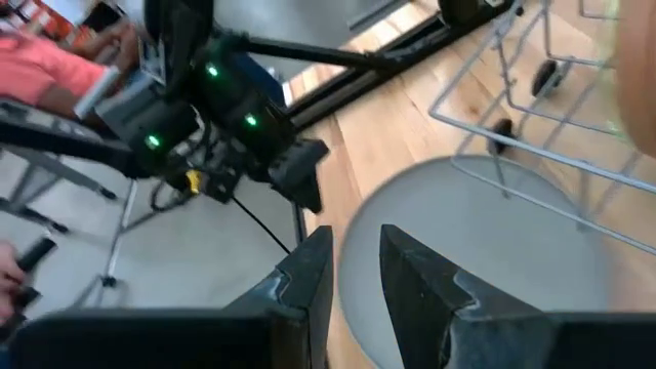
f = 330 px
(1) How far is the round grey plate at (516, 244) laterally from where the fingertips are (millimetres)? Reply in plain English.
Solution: The sideways correction needed to align the end effector with the round grey plate at (516, 244) is 189mm to the right.
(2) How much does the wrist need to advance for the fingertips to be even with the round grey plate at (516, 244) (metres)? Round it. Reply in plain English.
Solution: For the fingertips to be even with the round grey plate at (516, 244), the arm must advance 0.20m.
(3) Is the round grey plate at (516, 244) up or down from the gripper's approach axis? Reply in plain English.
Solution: To aim directly at the round grey plate at (516, 244), the end effector must shift, in its own frame, down.
